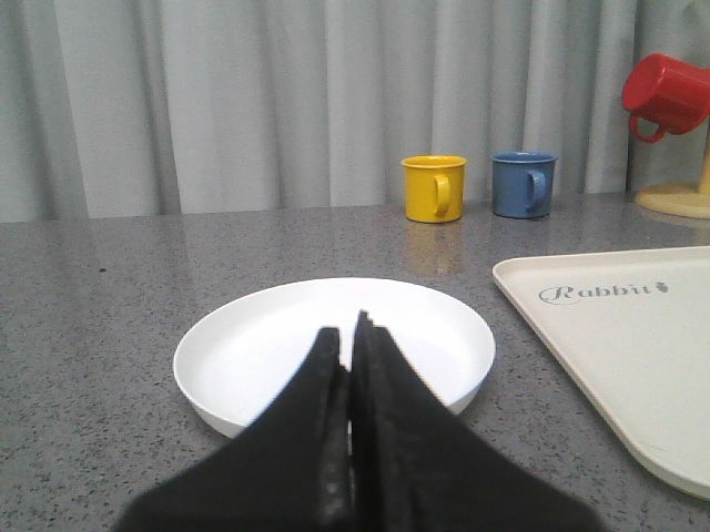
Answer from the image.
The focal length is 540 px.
**Question:** Which is at less depth: the tray at pixel (632, 345) or pixel (249, 273)? Tell me briefly.
**Answer:** the tray at pixel (632, 345)

**Question:** Ranking pixel (525, 396) and the round white plate at pixel (267, 345) by distance from the camera, which comes out farther? Tell me briefly.
**Answer:** Looks like the round white plate at pixel (267, 345).

**Question:** Find the distance between pixel (381, 345) and the camera. Tell me briefly.
**Answer:** About 10.9 cm.

**Question:** Range to pixel (335, 99)? Tell me briefly.
**Answer:** The camera is 68.7 cm from pixel (335, 99).

**Question:** What's the distance from my viewpoint to pixel (336, 304)? Tell me briefly.
**Answer:** Roughly 40.8 cm from the viewpoint.

**Question:** From the camera, how far is pixel (52, 380)? Tell me briefly.
**Answer:** Approximately 33.3 cm.

**Question:** Next, the distance between the tray at pixel (632, 345) and the round white plate at pixel (267, 345). Tell me briefly.
**Answer:** It's about 22.9 cm.

**Question:** What's the range from the camera to pixel (430, 163)? Tell me briefly.
**Answer:** The depth is 66.9 cm.

